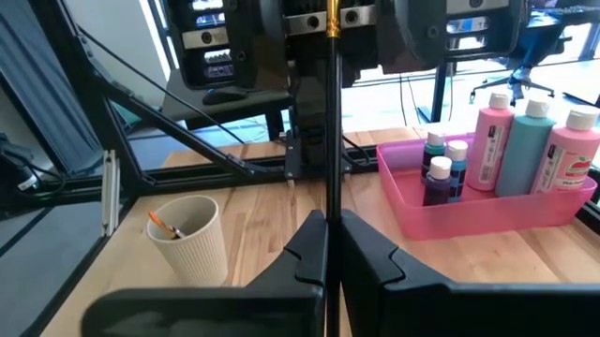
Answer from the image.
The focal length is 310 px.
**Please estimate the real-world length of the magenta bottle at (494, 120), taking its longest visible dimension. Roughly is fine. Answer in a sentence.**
A ruler laid along the magenta bottle at (494, 120) would read about 0.16m.

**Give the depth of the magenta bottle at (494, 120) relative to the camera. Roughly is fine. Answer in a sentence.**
The distance from the camera to the magenta bottle at (494, 120) is 0.44m.

